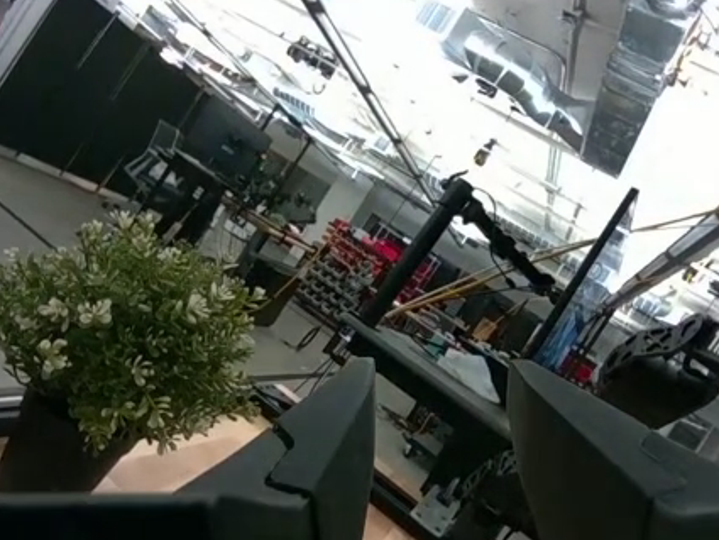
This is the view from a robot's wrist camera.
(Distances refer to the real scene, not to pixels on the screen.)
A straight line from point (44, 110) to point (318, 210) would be 2.15 metres long.
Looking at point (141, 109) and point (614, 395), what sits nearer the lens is point (614, 395).
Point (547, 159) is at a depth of 4.41 metres.
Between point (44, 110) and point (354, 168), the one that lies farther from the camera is point (354, 168).
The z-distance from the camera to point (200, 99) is 4.48 metres.
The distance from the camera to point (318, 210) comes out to 4.86 metres.
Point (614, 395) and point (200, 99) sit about 4.47 metres from each other.
